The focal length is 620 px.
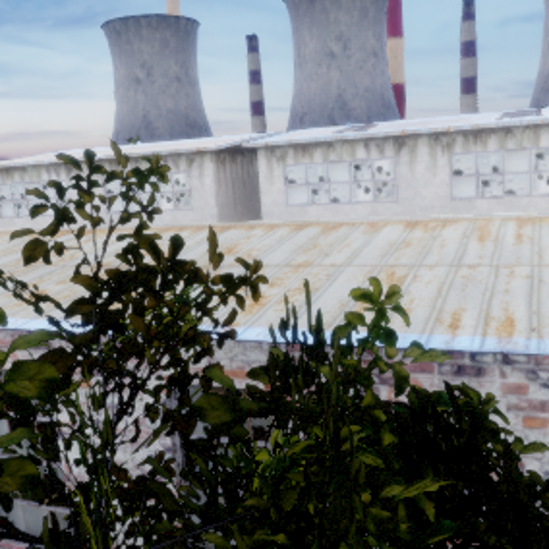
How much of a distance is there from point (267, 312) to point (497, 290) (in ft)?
9.93

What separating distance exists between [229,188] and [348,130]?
724 centimetres

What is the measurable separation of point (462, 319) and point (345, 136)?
74.8 feet

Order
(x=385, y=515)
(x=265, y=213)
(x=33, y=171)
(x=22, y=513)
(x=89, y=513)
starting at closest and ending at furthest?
(x=385, y=515), (x=89, y=513), (x=22, y=513), (x=265, y=213), (x=33, y=171)

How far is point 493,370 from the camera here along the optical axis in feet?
21.6

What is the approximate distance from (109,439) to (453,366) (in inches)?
192

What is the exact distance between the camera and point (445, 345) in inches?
260

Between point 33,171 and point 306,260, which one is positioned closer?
point 306,260

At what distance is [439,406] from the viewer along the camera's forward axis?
9.37ft

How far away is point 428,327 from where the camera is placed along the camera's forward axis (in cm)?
712

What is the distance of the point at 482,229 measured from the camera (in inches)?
440

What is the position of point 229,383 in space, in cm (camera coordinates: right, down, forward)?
(-19, 48, 267)

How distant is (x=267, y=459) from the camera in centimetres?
264

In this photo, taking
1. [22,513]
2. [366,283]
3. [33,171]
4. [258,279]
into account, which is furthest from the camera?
[33,171]

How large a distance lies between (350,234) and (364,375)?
9260 mm

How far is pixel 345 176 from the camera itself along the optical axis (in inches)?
1753

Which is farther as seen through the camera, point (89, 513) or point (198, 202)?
point (198, 202)

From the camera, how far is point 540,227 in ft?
35.5

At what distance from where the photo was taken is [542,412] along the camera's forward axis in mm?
6479

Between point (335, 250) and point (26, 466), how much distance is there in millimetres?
8372

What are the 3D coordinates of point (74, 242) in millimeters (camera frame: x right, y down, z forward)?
(-4574, -710, 14315)

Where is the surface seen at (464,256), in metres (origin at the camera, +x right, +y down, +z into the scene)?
(3.00, -0.28, 9.68)

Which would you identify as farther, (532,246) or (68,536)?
(532,246)
